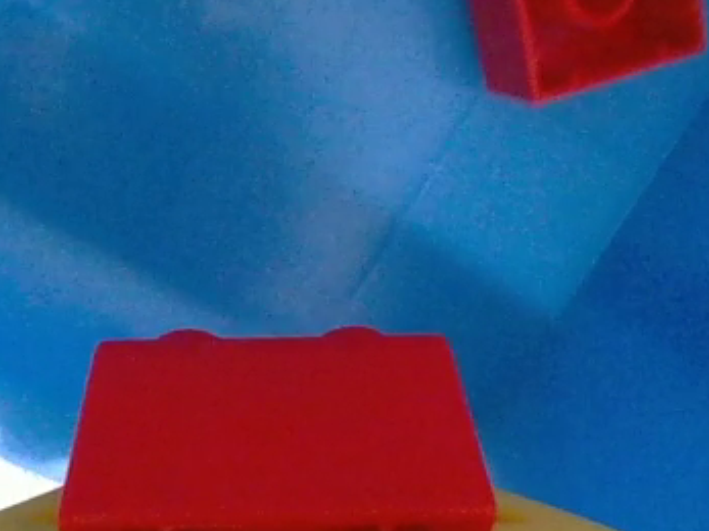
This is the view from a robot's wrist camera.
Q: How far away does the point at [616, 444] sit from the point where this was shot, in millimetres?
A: The point at [616, 444] sits about 148 millimetres away.
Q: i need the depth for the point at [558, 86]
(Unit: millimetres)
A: Approximately 142 millimetres.
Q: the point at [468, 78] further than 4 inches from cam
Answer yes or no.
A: Yes.
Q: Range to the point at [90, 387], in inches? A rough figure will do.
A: 3 inches, roughly.
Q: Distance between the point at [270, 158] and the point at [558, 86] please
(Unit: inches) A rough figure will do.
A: Roughly 2 inches.
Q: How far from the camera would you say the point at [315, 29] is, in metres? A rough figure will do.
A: Around 0.14 metres.
